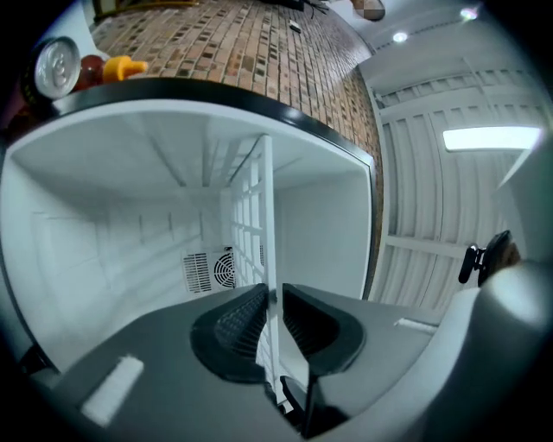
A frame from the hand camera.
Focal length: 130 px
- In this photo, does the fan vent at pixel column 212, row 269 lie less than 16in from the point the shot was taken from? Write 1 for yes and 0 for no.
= 1
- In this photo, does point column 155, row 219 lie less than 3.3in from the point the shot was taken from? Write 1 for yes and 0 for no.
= 0
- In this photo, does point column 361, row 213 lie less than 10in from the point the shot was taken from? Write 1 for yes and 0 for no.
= 1
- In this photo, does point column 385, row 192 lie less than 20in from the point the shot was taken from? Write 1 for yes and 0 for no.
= 0
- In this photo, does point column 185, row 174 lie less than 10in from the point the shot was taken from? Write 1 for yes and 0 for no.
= 1
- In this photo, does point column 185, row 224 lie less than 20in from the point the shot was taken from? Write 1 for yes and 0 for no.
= 1
